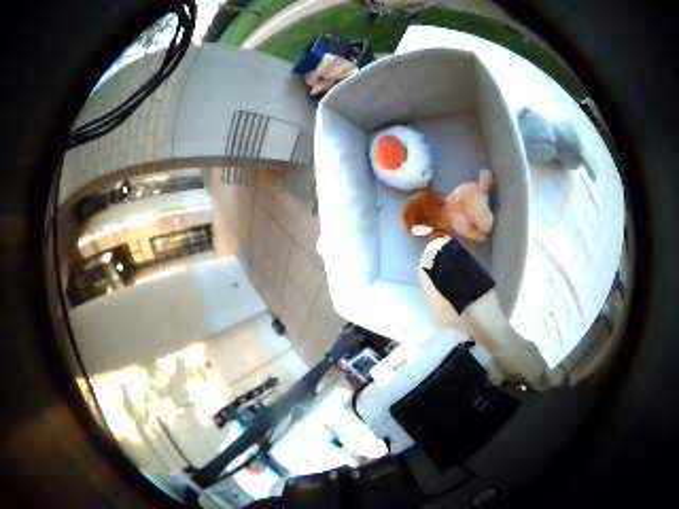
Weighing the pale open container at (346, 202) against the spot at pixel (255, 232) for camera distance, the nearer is the pale open container at (346, 202).
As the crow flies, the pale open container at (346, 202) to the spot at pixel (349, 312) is 0.174 metres.
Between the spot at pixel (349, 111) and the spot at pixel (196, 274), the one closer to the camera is the spot at pixel (349, 111).
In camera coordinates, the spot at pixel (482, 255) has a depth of 0.210 metres.
